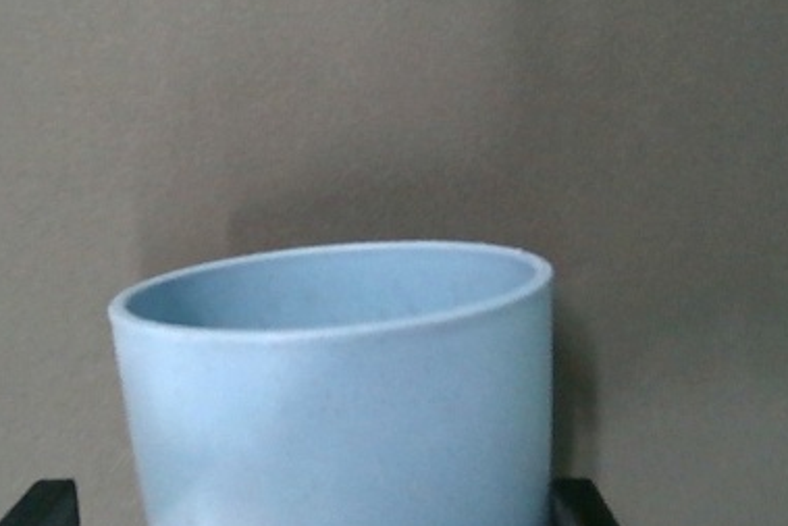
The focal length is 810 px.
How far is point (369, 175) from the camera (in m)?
0.19
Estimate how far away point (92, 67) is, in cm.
19.0
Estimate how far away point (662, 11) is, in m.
0.18
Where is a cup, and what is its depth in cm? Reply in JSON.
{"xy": [339, 402], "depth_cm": 11.5}
